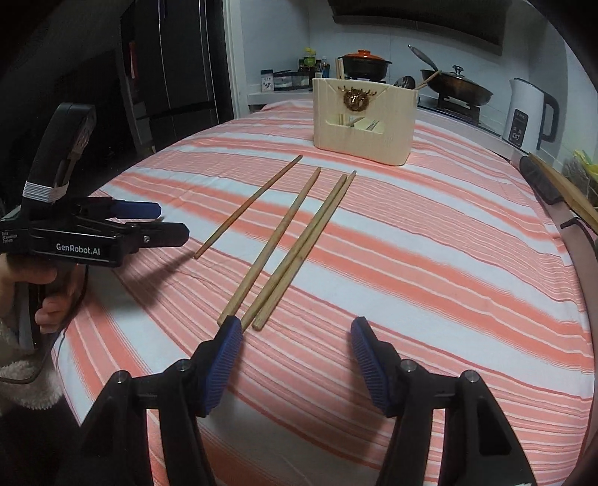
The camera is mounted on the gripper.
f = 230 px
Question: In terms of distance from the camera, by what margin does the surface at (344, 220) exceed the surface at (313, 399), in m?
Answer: Around 0.106 metres deeper.

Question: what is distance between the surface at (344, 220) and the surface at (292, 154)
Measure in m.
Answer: About 0.189 metres.

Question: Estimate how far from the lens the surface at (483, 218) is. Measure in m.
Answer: About 0.211 metres.

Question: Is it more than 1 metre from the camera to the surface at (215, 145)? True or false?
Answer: false

